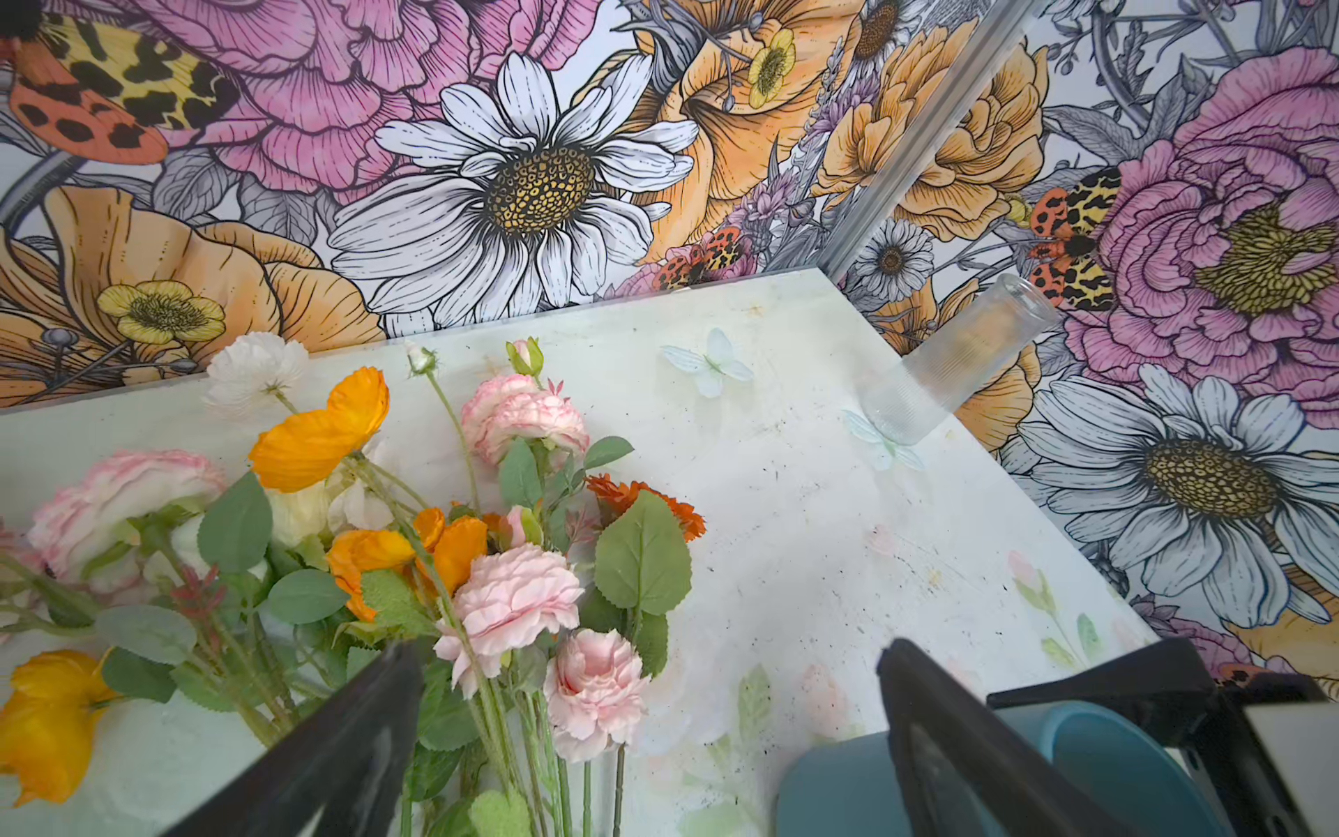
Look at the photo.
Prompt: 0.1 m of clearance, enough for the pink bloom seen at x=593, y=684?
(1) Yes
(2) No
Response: 1

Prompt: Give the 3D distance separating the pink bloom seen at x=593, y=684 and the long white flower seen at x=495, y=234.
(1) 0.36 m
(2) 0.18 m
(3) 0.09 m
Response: 1

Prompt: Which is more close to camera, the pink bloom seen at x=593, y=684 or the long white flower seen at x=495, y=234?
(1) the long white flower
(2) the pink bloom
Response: 2

